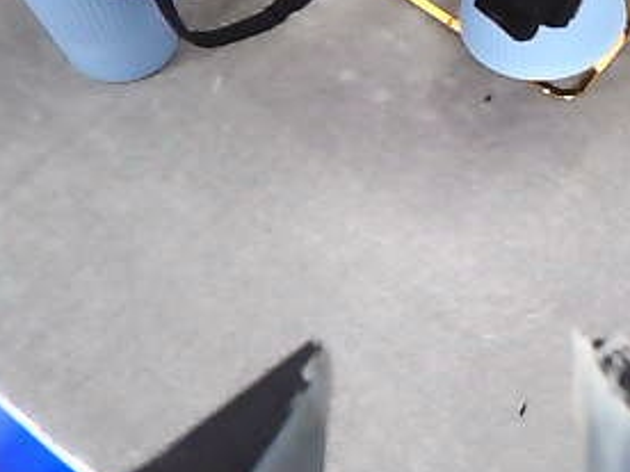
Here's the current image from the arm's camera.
For this photo, is pixel column 291, row 368 or pixel column 281, row 350 closer to the camera? -> pixel column 291, row 368
For this photo, is pixel column 23, row 28 or pixel column 163, row 343 closer to the camera? -> pixel column 163, row 343
Guess how far pixel column 528, row 445 is from the lens. Give it in inches. -> 17.4
Depth estimate for pixel column 128, row 21, please. Give it in inches. -> 19.4
Estimate the distance between the camera and pixel column 503, row 318. Give it in inches. -> 18.4
